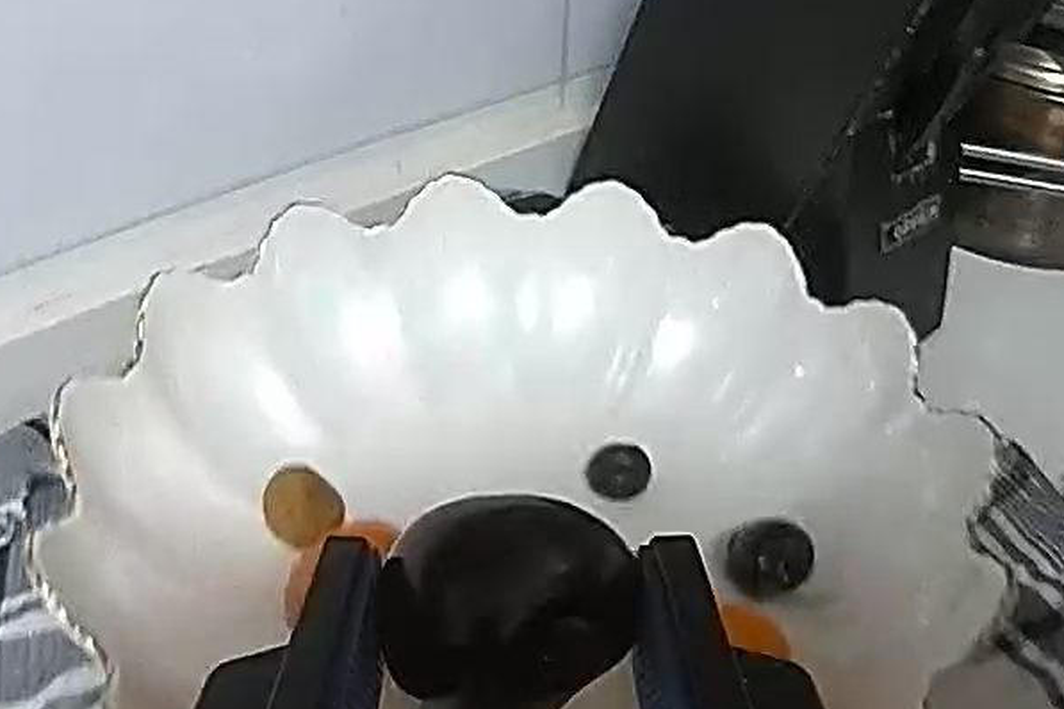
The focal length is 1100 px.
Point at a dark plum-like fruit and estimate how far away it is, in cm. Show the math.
Location: (503, 601)
Edges: (401, 688), (600, 520)
Size in the image = sqrt((600 - 401)^2 + (688 - 520)^2) = 260 px
True size ≈ 2.8 cm
Depth = focal length * true size / size in the image = 1100 * 2.8 / 260 = 11.8 cm
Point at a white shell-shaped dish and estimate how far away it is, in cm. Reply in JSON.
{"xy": [474, 342], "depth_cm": 41.6}
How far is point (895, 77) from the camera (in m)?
0.35
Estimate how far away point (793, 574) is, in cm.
32.9
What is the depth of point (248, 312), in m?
0.38
